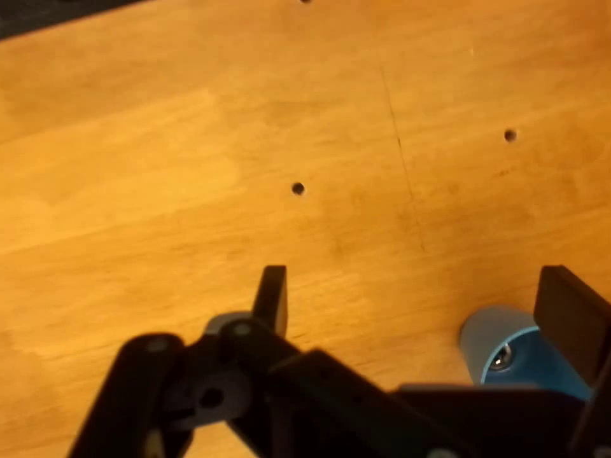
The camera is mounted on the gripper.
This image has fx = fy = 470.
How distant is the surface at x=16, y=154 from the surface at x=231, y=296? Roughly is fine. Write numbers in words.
Nineteen centimetres
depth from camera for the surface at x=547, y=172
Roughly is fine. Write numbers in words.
Thirty-three centimetres
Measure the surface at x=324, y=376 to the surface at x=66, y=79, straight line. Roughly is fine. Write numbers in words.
Thirty-four centimetres
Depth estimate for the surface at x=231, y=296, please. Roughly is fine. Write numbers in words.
Thirty-six centimetres
